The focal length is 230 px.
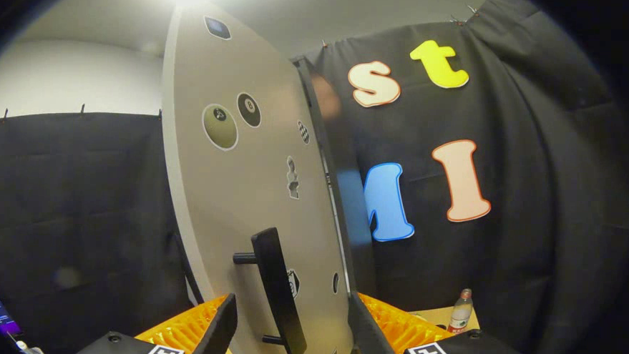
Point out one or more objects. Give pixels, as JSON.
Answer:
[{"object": "small clear bottle", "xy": [461, 310]}, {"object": "grey shoe cabinet door", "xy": [247, 224]}]

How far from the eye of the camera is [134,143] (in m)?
1.102

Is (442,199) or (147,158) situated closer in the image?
(442,199)

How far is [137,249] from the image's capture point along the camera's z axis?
89.9cm

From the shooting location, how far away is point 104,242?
0.755 m

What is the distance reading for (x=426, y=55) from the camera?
73.5 cm

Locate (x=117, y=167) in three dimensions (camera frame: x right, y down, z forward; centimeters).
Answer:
(-108.3, -10.4, 96.8)

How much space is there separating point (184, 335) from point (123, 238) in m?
1.221

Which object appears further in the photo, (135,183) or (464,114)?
(135,183)

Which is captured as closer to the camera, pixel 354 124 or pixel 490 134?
pixel 490 134

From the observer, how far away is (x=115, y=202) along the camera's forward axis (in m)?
0.894

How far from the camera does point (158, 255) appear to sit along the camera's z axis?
0.981 metres

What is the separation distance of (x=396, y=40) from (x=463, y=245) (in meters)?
0.966

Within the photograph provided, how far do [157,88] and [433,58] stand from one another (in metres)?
2.255

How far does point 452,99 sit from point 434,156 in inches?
10.40

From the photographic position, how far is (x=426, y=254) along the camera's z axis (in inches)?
28.89

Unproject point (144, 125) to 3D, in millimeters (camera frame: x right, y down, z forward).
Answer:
(-1079, -427, 1194)

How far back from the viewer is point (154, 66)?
1.728 meters
